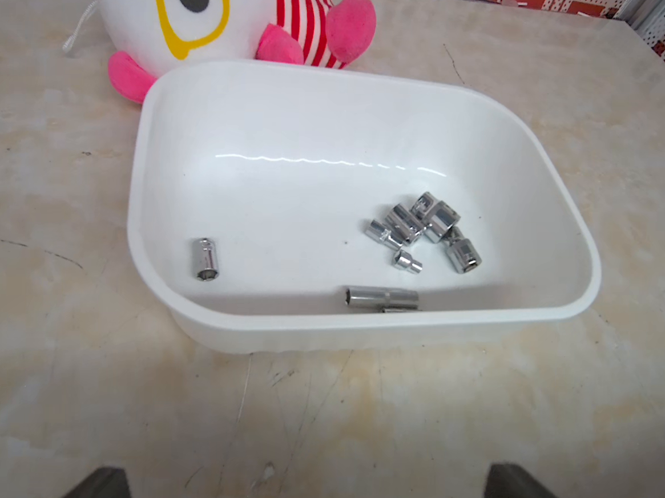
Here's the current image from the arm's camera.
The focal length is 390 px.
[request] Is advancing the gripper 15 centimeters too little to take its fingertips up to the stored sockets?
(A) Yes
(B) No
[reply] (A) Yes
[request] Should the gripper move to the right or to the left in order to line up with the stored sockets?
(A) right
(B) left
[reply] (A) right
